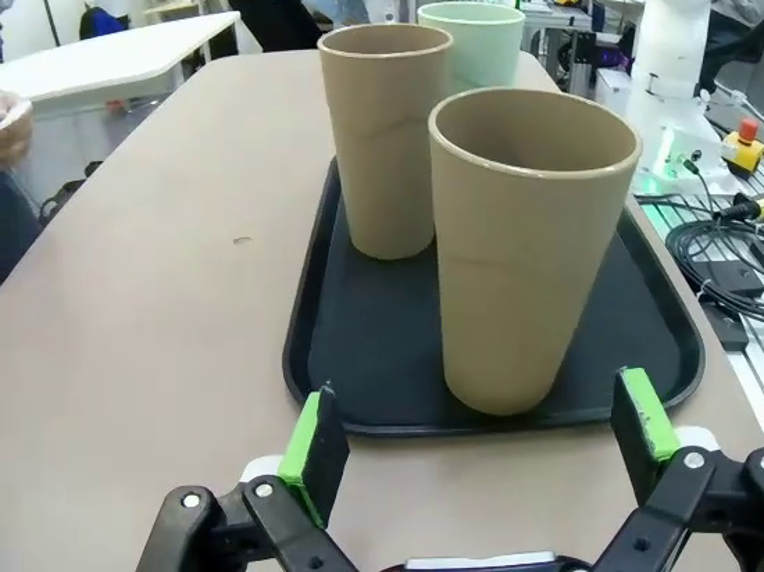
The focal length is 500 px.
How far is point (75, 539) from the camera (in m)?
0.184
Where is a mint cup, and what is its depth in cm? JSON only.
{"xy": [486, 29], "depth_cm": 35.0}
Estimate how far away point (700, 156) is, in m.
0.772
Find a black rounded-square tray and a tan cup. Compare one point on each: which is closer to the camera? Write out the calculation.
Black rounded-square tray: at (366, 328), depth ≈ 32.1 cm
Tan cup: at (522, 256), depth ≈ 18.8 cm
Comparison: 18.8 < 32.1
Closer to the camera: tan cup
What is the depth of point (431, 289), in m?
0.352
